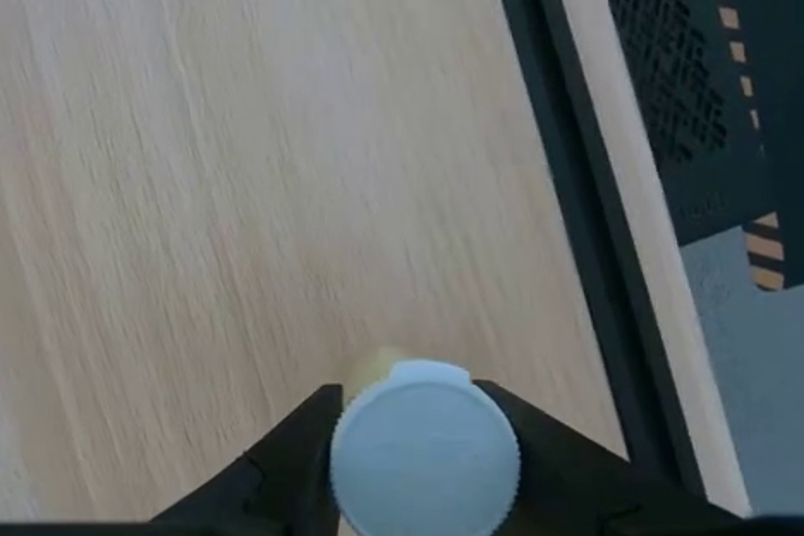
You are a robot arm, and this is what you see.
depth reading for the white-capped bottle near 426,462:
3 inches
